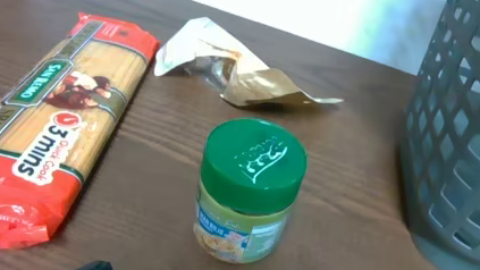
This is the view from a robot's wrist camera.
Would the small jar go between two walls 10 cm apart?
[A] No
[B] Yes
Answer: B
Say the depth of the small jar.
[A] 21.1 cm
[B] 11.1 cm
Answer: A
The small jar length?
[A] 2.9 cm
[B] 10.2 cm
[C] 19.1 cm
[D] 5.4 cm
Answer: B
